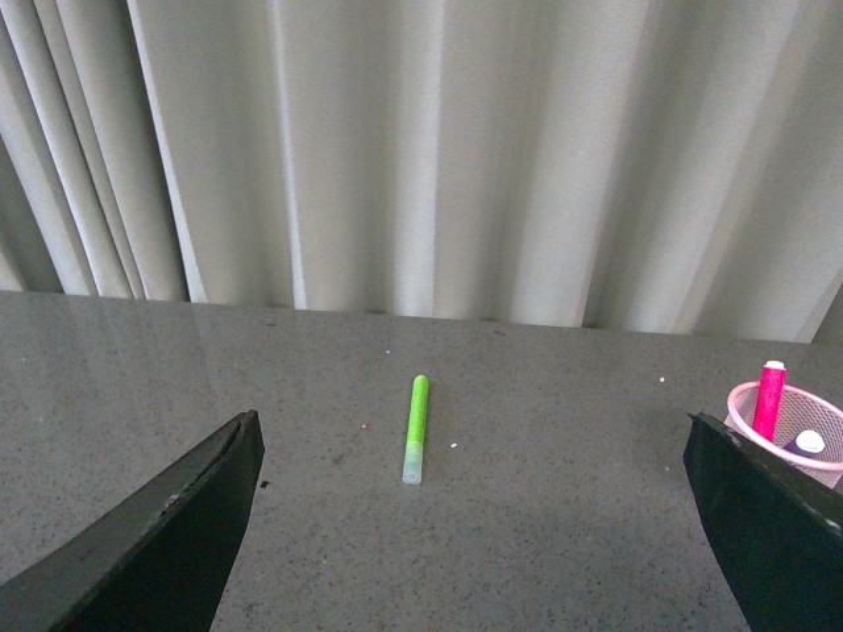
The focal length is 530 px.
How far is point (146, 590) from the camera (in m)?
0.065
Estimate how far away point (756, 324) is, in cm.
68.9
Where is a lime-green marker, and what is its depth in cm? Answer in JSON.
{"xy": [414, 453], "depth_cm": 45.9}
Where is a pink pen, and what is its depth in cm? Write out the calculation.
Position in the image: (771, 385)
Opposite edges: (763, 436), (775, 361)
Size in pixels = √((775 − 763)² + (436 − 361)²) = 76 px
Real size ≈ 5.9 cm
Depth = focal length × real size / size in pixels = 530 × 5.9 / 76 = 41.1 cm
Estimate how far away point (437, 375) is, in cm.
57.5
